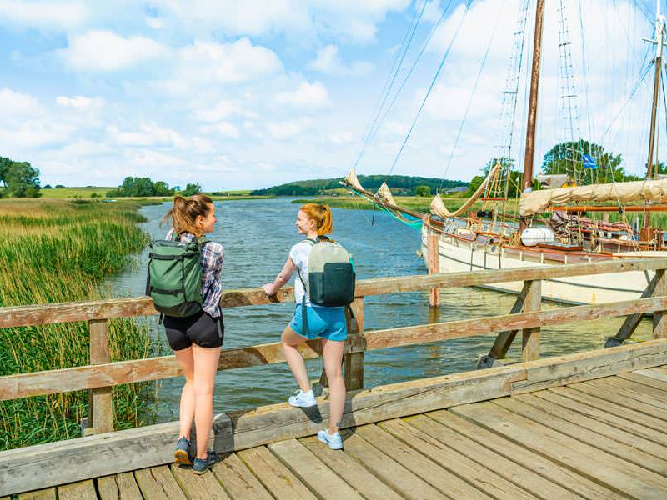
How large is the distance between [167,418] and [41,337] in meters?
1.92

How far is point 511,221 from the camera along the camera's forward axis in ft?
102

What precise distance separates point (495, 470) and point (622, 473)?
75 cm

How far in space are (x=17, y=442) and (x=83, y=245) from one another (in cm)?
1445

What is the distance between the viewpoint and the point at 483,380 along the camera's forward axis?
483cm

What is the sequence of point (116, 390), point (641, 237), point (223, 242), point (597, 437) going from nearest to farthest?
point (597, 437), point (116, 390), point (641, 237), point (223, 242)

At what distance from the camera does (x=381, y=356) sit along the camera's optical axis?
38.6 ft

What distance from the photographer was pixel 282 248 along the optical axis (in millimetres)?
35564

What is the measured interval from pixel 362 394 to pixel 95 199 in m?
80.6

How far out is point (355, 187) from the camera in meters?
27.0

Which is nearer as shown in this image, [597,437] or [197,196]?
[197,196]

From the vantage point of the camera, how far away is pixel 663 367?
5.95 meters

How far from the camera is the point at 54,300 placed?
9.26 m

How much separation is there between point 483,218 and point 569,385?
26.0 m

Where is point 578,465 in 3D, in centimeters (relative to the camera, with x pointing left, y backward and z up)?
(-152, -372, -134)

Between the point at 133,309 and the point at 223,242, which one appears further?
the point at 223,242

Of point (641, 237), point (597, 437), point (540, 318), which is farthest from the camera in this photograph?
point (641, 237)

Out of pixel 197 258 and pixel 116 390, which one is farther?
pixel 116 390

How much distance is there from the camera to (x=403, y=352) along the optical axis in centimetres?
1219

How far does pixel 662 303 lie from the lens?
6125 mm

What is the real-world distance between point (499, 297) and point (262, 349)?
58.3ft

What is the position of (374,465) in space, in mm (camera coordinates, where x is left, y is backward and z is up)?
(-256, -3681, -1342)

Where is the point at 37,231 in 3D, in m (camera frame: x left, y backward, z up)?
(10.44, -20.55, 0.66)
